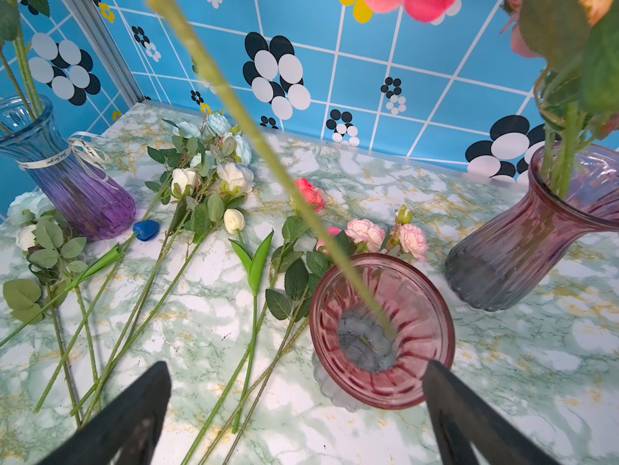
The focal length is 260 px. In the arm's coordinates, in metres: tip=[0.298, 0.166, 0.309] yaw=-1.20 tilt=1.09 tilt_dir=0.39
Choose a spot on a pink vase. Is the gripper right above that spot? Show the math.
Pink vase: at (322, 321)
Going straight down, the gripper lands at: (299, 414)
Gap right in the image ≈ 0.020 m
Gap up in the image ≈ 0.046 m
Image right, in the arm's axes = (cos(yaw), sin(yaw)) = (cos(-1.20), sin(-1.20)) = (0.362, -0.932)
Image up, in the arm's axes = (-sin(yaw), cos(yaw)) = (0.932, 0.362)
Move = gap right × image right + gap up × image up = 0.020 × (0.362, -0.932) + 0.046 × (0.932, 0.362) = (0.050, -0.002) m
New position = tip + move = (0.298, 0.166) + (0.050, -0.002) = (0.348, 0.164) m
Distance to move = √(0.050² + (-0.002)²) = 0.050 m
Lined up (within 0.02 m)? 0.050 ≥ 0.02, so no
